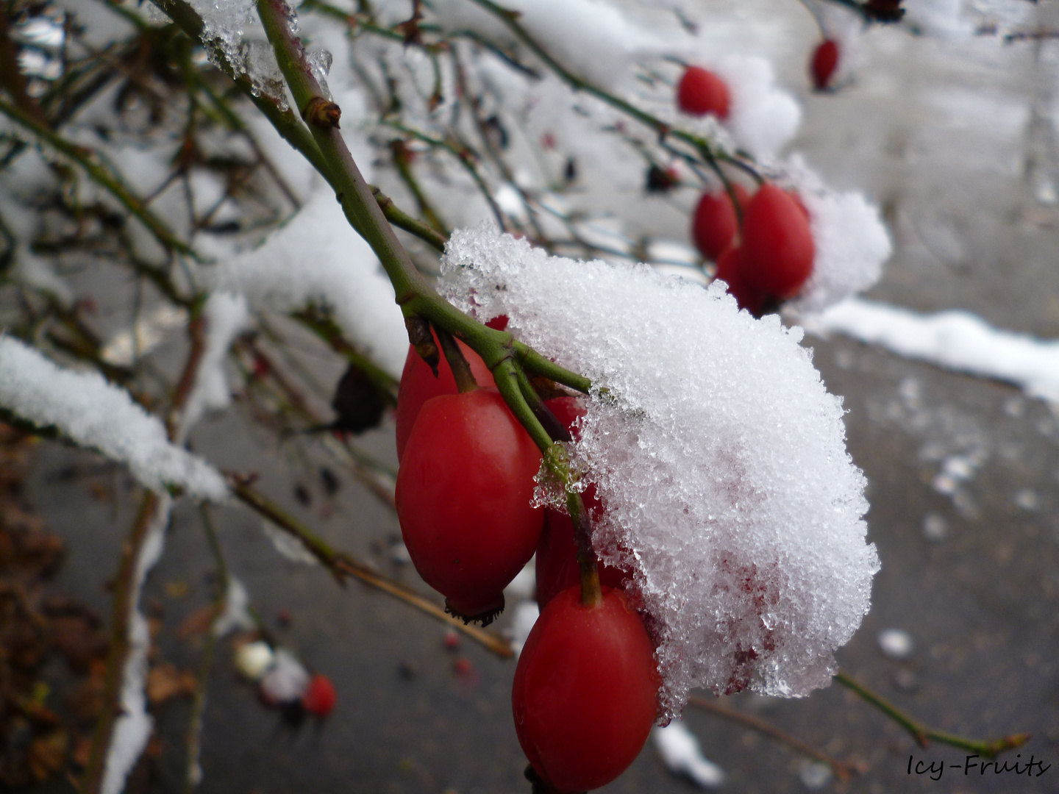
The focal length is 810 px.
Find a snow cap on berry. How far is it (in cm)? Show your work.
Pixel: (699, 461)
Edges: (483, 228), (830, 673)
Size in the image = √((830 − 483)² + (673 − 228)²) = 564 px
Physical size ≈ 4.4 cm
Distance = focal length × physical size / size in the image = 810 × 4.4 / 564 = 6.3 cm
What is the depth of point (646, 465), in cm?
6.3
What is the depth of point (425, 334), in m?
0.060
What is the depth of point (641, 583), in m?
0.062
